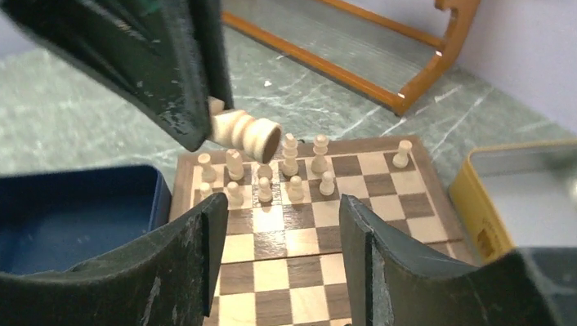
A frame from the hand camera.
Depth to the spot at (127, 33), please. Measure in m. 0.122 m
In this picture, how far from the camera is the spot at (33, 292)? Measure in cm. 4.4 cm
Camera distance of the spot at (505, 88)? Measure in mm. 518 mm
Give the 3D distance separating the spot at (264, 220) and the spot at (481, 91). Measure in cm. 38.9 cm
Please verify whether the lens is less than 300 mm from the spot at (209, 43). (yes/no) yes
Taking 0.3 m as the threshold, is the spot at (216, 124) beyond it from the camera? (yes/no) no
